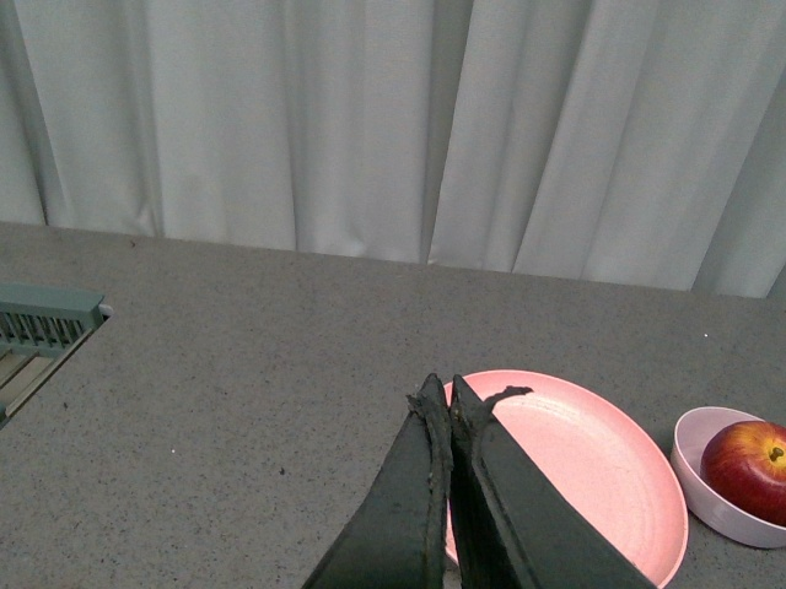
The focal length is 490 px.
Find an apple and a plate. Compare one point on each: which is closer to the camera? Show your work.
Apple: pixel (743, 460), depth: about 37.4 cm
Plate: pixel (602, 460), depth: about 43.7 cm
Depths: 37.4 < 43.7
Closer: apple
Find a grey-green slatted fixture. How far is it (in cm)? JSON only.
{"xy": [44, 319], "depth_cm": 58.6}
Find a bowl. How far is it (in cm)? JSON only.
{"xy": [700, 423], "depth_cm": 44.4}
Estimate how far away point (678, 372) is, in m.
0.561
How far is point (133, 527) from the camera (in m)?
0.361
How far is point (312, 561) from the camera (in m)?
0.349
